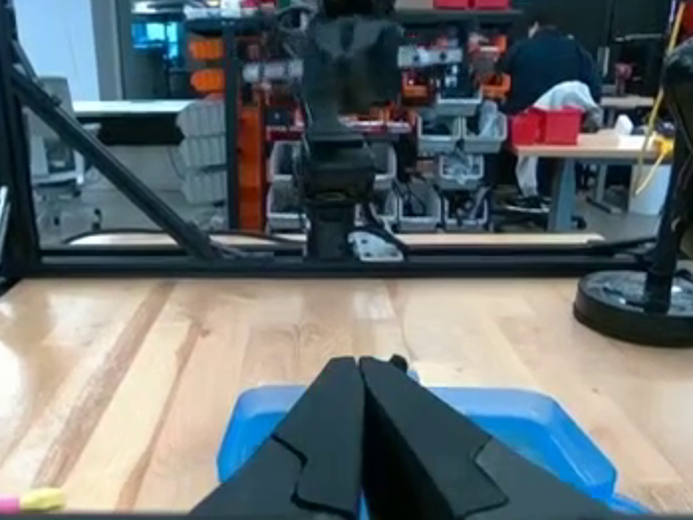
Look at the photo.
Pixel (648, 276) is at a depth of 24.9 in.
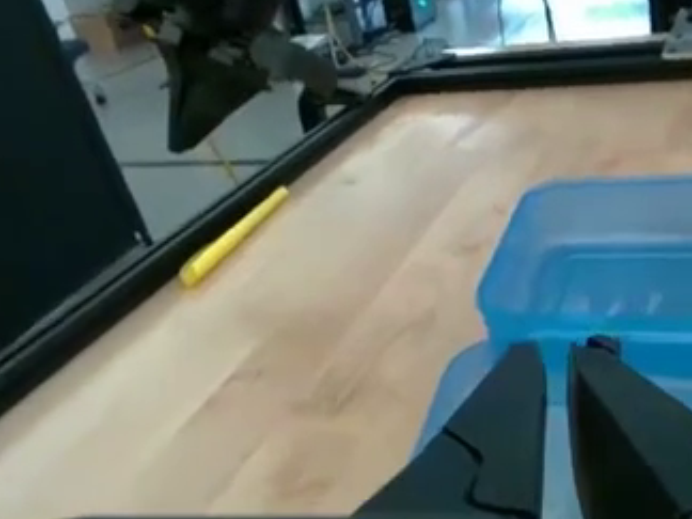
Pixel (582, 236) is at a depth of 15.5 in.
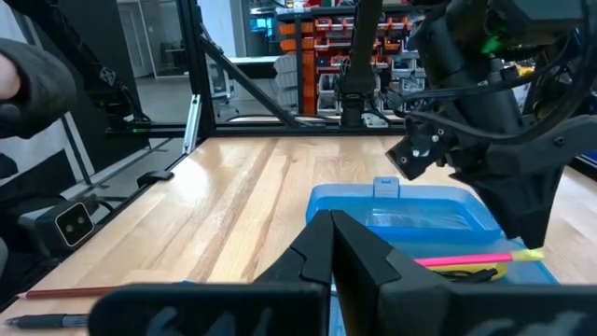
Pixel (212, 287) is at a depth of 1.4 in.
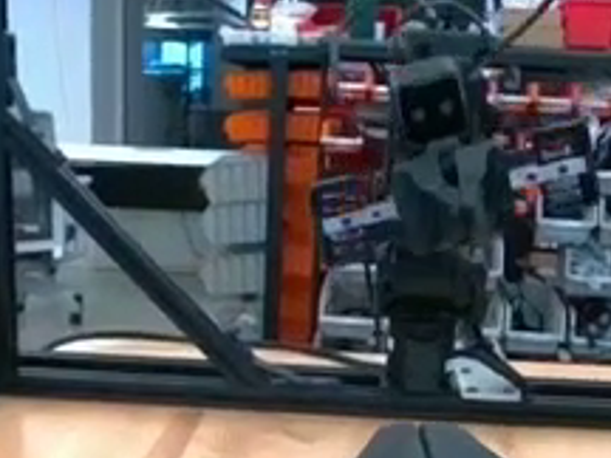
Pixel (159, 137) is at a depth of 186.4 in.
